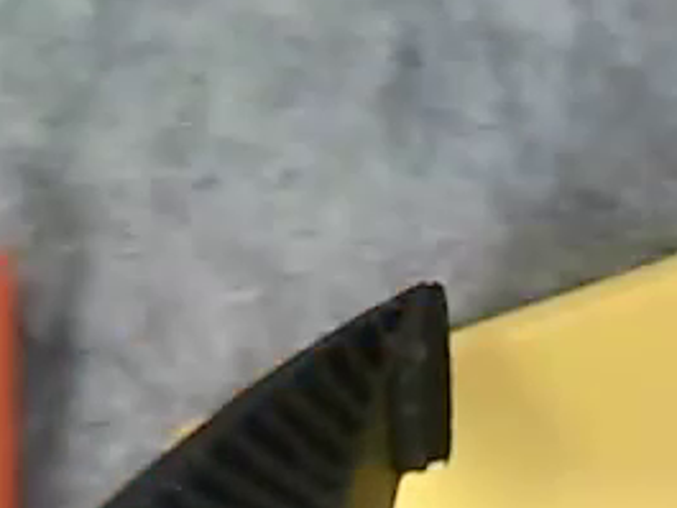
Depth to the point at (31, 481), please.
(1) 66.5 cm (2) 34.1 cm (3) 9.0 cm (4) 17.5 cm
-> (4)
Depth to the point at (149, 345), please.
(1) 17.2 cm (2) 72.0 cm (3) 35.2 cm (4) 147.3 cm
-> (1)
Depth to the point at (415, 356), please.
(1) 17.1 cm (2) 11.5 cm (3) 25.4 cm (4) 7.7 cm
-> (2)
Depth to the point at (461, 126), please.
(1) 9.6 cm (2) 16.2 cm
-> (2)
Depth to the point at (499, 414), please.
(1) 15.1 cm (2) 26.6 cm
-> (1)
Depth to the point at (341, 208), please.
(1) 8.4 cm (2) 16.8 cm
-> (2)
